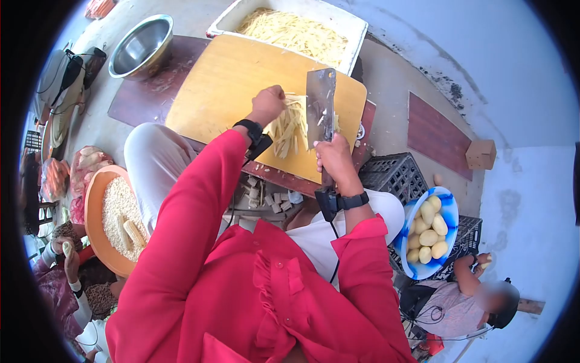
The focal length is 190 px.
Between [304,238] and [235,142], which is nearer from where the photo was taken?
[235,142]

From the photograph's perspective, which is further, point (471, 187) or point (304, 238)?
point (471, 187)

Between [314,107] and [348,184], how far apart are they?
0.20 metres

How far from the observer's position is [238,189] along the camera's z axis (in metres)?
0.76

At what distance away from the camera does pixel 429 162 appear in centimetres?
102.0

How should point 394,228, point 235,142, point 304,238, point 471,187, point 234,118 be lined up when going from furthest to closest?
point 471,187 → point 234,118 → point 304,238 → point 394,228 → point 235,142

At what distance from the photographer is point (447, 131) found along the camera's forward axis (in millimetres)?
1069

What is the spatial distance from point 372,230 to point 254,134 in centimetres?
30.2

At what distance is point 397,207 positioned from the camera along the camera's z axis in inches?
16.14

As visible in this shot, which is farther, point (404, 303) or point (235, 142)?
point (404, 303)

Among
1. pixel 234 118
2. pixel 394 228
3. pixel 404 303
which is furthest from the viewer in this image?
pixel 404 303

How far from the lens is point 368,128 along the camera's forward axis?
1.989 feet

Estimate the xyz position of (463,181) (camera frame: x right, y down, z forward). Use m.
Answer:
(1.342, -0.032, 1.158)

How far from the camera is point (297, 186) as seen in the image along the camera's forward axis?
1.812ft

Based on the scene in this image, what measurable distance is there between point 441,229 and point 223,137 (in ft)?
2.65

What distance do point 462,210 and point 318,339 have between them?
1664 mm

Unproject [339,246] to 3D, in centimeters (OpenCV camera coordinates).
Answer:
(7.1, 12.7, 37.0)

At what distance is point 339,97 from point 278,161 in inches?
11.19

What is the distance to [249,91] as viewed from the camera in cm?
52.0

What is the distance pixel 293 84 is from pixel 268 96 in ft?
0.66

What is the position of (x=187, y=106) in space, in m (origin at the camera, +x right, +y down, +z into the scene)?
(-0.361, -0.241, 0.450)

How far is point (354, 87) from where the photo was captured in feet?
1.85

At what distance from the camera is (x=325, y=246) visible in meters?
0.42
